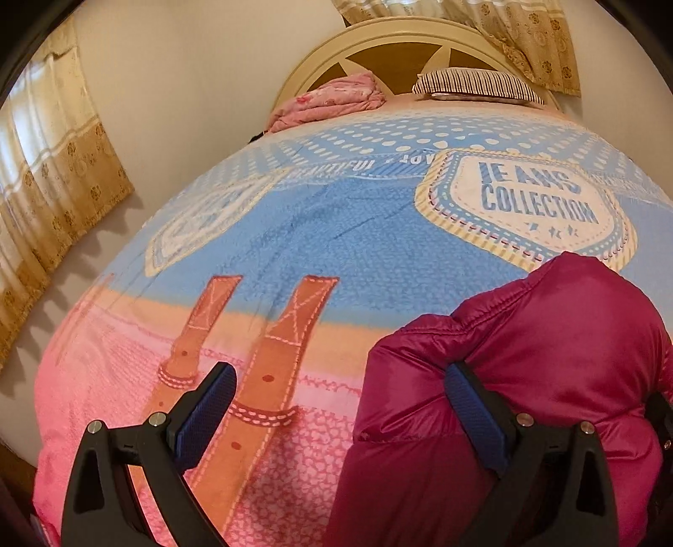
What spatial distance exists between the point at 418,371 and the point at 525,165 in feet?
1.338

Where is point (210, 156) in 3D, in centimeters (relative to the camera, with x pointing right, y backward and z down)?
(-102.1, -166.3, -105.2)

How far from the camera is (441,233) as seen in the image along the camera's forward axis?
0.235 metres

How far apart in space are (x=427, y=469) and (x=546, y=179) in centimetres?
40.0

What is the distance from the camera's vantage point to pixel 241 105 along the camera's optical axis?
1.486m

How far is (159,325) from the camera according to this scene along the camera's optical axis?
0.812ft

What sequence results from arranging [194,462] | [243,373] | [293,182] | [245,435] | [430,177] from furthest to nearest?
[293,182]
[430,177]
[243,373]
[245,435]
[194,462]

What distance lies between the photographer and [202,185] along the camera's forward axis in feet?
2.300

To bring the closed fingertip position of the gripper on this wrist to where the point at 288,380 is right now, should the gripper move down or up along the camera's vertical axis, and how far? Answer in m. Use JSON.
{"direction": "down", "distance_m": 0.028}

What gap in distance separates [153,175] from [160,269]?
1479mm

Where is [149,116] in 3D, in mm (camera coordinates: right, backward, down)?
(-1270, -1075, -1158)

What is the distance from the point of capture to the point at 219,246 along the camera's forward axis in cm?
33.0

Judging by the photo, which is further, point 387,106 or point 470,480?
point 387,106

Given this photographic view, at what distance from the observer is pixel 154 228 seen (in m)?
0.549

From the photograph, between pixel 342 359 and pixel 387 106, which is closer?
pixel 342 359

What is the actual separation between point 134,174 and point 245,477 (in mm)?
1789

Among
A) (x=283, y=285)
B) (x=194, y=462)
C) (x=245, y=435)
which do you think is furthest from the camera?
(x=283, y=285)

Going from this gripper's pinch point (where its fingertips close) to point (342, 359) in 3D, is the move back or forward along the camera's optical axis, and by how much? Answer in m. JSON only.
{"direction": "forward", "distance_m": 0.040}

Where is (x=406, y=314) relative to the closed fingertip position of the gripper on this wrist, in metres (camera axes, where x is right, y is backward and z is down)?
(0.049, -0.052, -0.017)

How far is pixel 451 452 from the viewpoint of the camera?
0.079 meters

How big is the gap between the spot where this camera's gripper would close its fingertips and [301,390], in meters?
0.050

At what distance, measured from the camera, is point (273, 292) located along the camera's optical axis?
0.235 metres

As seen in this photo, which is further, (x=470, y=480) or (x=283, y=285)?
(x=283, y=285)

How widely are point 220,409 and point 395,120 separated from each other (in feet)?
2.700

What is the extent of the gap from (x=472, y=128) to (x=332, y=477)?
2.223 feet

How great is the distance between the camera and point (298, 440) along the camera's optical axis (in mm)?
137

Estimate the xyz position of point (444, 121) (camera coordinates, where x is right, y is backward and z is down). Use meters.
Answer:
(0.288, -0.552, -0.459)
